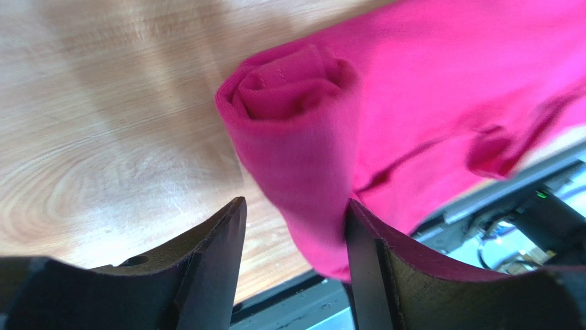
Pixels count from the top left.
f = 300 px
Seen from the camera, of the surface at (509, 208) and the surface at (318, 23) the further one is the surface at (509, 208).
Measured from the camera, the surface at (45, 215) is 121 mm away.
In the depth comparison of the surface at (560, 221) and the surface at (529, 113), the closer one is the surface at (529, 113).
The straight-line distance between the surface at (529, 113) and the surface at (560, 221) is 224 mm.
